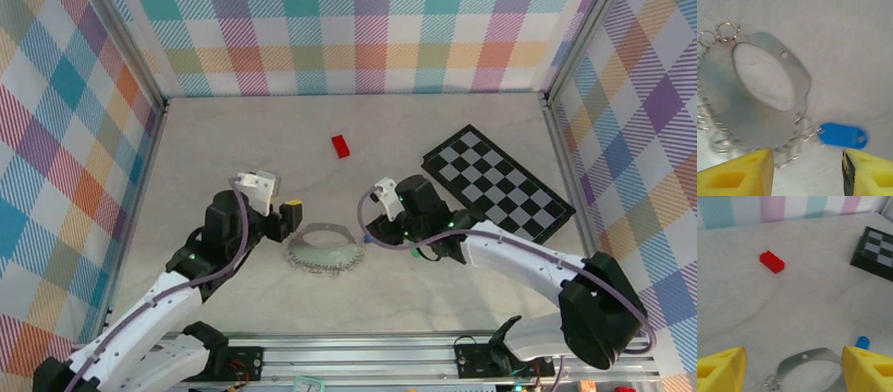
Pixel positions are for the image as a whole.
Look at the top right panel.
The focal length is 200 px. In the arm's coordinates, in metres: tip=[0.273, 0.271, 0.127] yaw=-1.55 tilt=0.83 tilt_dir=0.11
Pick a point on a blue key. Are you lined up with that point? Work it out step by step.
Blue key: at (842, 135)
Spot straight below the gripper: (818, 160)
Error right in the image: about 0.024 m
Error up in the image: about 0.023 m
Image right, in the arm's axes = (cos(yaw), sin(yaw)) = (cos(-1.55), sin(-1.55)) = (0.021, -1.000)
Image up, in the arm's axes = (-sin(yaw), cos(yaw)) = (1.000, 0.021)
Move = error right * image right + error up * image up = 0.024 * (0.021, -1.000) + 0.023 * (1.000, 0.021) = (0.024, -0.024) m
New position = tip + move = (0.273, 0.271) + (0.024, -0.024) = (0.297, 0.247) m
Distance to move = sqrt(0.024^2 + (-0.024)^2) = 0.034 m
Lined up (within 0.02 m)? 0.034 >= 0.02, so no
